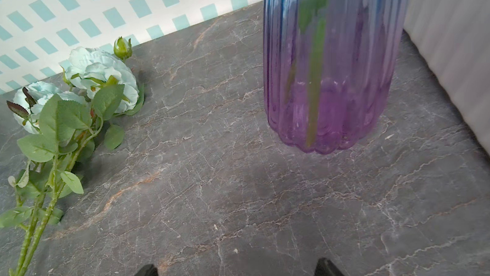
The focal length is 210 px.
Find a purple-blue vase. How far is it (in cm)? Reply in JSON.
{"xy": [333, 26], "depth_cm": 12.8}
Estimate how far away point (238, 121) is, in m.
0.261
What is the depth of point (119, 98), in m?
0.300
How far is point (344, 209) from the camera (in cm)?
18.4
